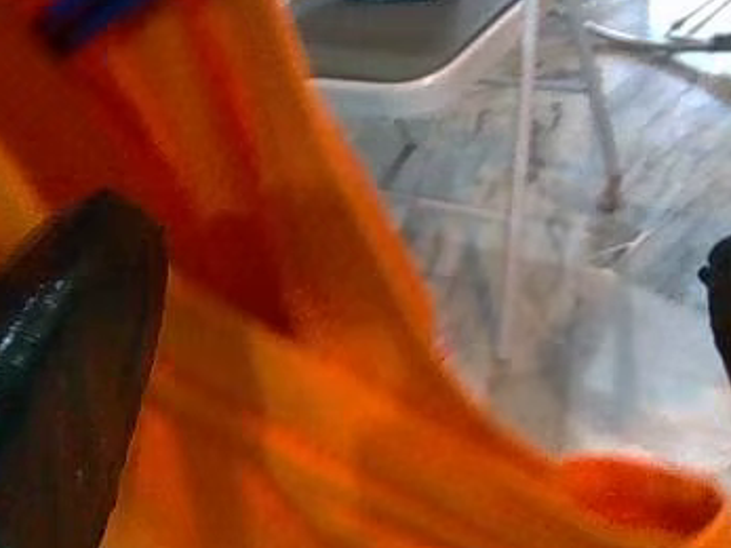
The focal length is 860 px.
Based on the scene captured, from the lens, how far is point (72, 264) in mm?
79

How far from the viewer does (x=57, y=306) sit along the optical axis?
7.4cm

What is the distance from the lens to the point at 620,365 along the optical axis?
1.032m

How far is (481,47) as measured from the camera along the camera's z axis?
938 millimetres

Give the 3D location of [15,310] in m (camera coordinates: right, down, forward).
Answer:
(-0.029, 0.003, 0.072)

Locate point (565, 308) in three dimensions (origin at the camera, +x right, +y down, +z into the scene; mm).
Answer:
(259, 44, 1110)

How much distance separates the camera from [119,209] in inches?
3.64

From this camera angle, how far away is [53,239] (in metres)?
0.084

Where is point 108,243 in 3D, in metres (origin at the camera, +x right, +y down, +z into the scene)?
(-0.026, -0.003, 0.086)

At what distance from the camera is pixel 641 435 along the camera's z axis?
969 millimetres

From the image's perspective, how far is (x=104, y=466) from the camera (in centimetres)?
8.2

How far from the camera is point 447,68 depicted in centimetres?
91.0
